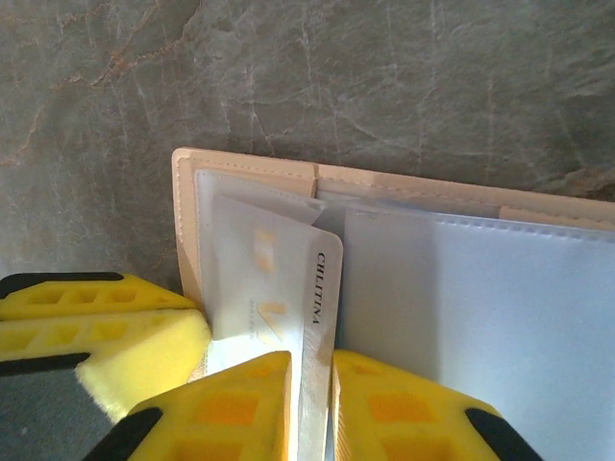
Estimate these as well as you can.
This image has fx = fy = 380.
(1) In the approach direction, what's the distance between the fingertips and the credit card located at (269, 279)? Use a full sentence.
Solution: Along the gripper's pointing direction, the credit card located at (269, 279) lies ahead of the fingertips by 2.0 centimetres.
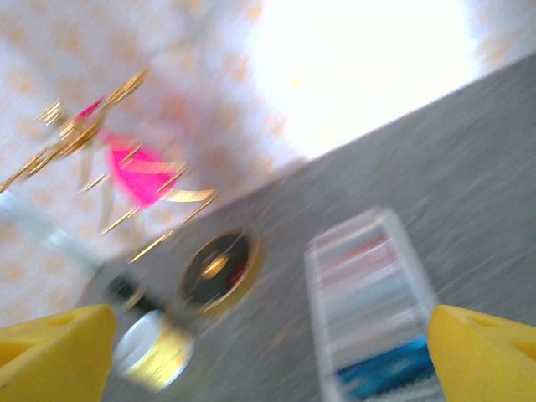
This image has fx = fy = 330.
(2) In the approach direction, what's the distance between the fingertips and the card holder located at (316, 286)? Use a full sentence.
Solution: Along the gripper's pointing direction, the card holder located at (316, 286) lies ahead of the fingertips by 20.0 centimetres.
